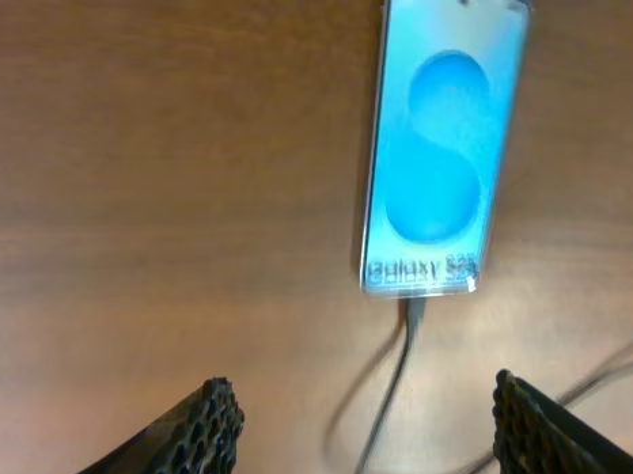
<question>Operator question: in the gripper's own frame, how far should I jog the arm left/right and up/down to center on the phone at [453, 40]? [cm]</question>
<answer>It's 3.7 centimetres right and 6.8 centimetres up.</answer>
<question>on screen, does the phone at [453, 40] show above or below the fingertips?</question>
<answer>The phone at [453, 40] appears above the fingertips in the frame.</answer>
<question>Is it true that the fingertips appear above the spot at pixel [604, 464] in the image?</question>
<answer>Yes.</answer>
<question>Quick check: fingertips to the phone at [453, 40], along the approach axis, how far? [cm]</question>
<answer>14.2 centimetres or so.</answer>
